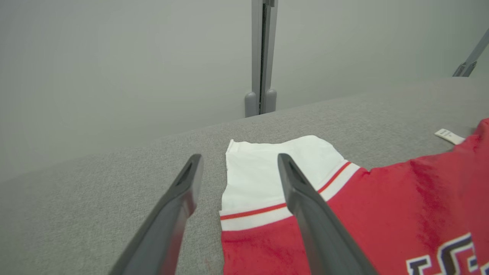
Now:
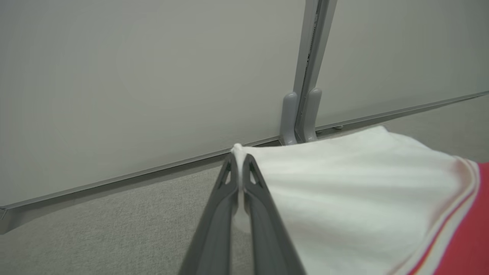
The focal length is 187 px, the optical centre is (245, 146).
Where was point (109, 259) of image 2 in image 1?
[101, 172]
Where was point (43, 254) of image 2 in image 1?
[54, 174]
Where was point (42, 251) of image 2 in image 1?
[54, 172]
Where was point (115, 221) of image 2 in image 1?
[108, 154]
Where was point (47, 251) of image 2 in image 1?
[57, 172]
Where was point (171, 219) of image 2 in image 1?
[147, 151]
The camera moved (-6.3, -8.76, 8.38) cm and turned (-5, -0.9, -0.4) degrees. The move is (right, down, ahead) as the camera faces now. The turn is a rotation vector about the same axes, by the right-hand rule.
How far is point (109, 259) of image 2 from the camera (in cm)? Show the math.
In image 1: (101, 172)
Lens distortion: too large to triangulate
Depth by eye: about 15.8 cm
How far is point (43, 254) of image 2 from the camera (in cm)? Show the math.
In image 1: (54, 174)
Lens distortion: too large to triangulate
Depth by eye: about 16.3 cm
